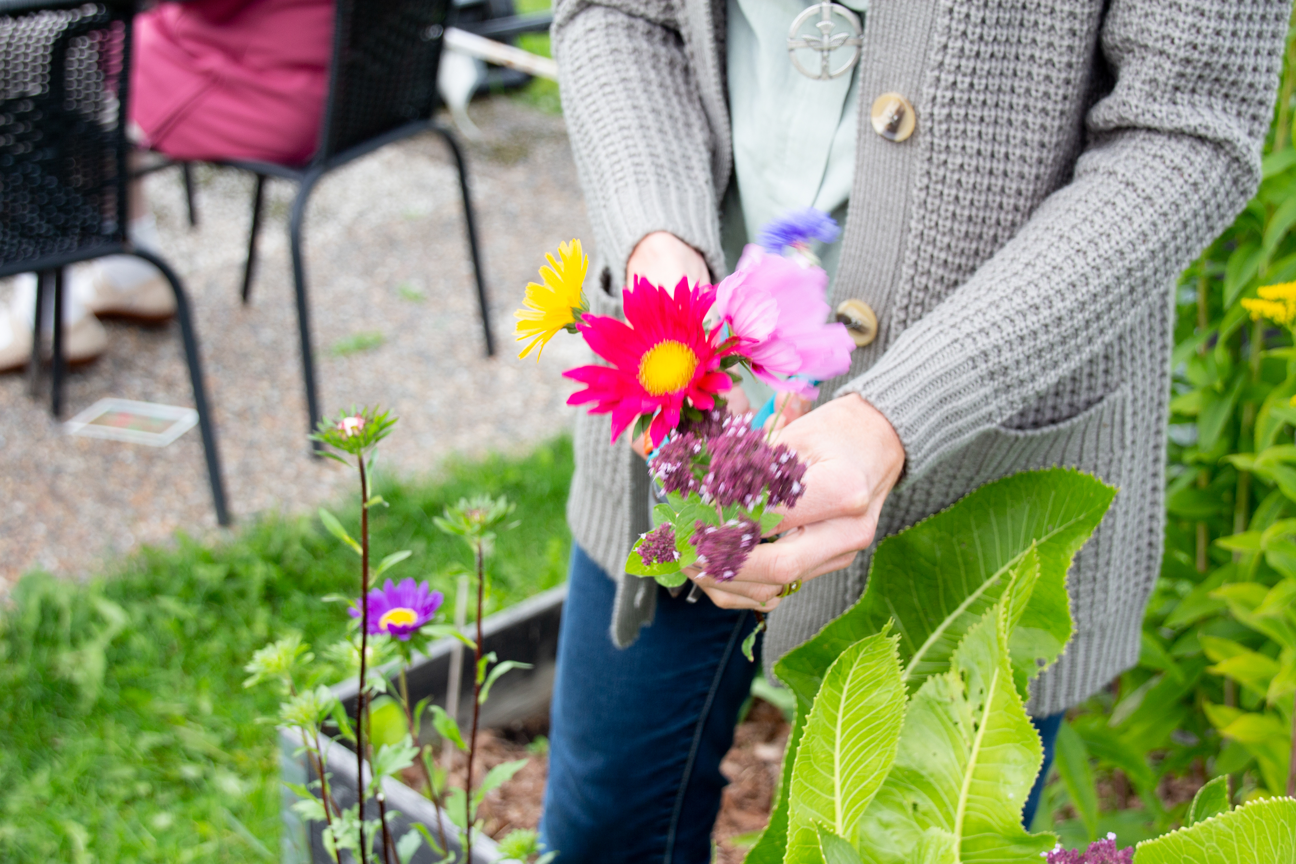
> Depth reading at the chair leg near (196, 384), in mm? Just the number.
2233
> In this picture, how far from the camera is the blurred shoe near (122, 297), in mm? Just the number.
2865
> I need to know which is nearer the camera, the large green leaf near (964, 573) or pixel (657, 561).
pixel (657, 561)
> Can you estimate how far the large green leaf near (964, 573) is from the thin plant stalk near (423, 761), in mm? Just the number.
356
